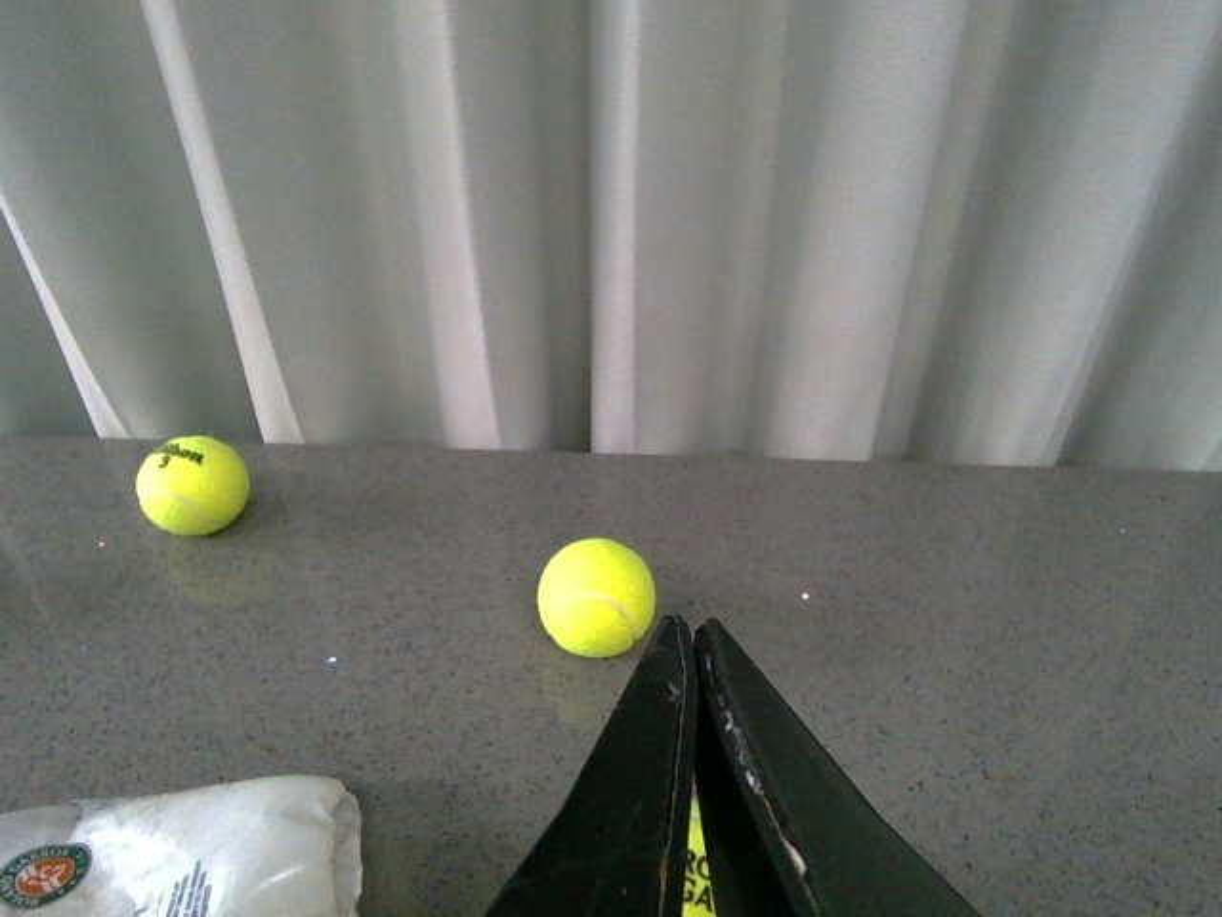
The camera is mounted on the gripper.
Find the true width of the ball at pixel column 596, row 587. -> 6.6 cm
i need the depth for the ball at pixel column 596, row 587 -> 41.7 cm
